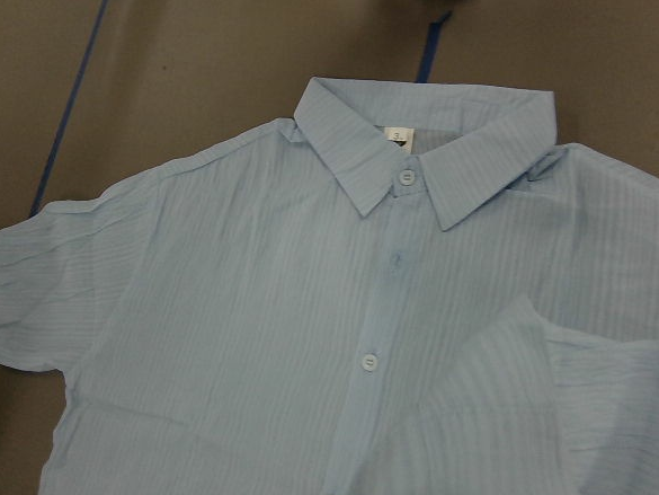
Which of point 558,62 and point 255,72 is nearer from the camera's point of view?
point 558,62

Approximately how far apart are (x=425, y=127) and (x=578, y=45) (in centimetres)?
12.6

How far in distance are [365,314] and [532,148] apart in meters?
0.17

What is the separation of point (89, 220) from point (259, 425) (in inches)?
11.17

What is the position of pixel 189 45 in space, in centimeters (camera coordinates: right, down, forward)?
(-14.5, -20.9, 53.9)

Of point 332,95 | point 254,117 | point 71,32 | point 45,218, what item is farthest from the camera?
point 71,32

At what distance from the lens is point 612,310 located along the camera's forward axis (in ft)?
1.14

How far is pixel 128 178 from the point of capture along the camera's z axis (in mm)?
528

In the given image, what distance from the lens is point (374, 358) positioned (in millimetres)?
397

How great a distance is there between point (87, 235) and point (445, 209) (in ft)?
1.19

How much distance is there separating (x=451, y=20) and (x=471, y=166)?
0.13m

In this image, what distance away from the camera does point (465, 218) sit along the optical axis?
1.302 ft

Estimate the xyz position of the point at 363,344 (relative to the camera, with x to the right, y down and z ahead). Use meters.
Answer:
(0.026, 0.075, 0.402)

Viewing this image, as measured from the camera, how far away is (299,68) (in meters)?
0.48

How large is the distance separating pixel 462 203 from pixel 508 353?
0.577ft

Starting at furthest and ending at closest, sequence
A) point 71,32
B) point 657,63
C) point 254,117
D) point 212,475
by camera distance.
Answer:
point 71,32, point 254,117, point 212,475, point 657,63

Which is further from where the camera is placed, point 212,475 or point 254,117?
point 254,117

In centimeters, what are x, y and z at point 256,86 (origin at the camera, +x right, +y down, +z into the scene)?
(-7.0, -15.4, 49.7)

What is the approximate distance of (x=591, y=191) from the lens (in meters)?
0.37

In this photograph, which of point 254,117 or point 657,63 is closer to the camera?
point 657,63

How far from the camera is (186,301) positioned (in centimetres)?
47.0

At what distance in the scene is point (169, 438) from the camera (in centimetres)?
44.6

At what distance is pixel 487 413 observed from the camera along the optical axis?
0.22m
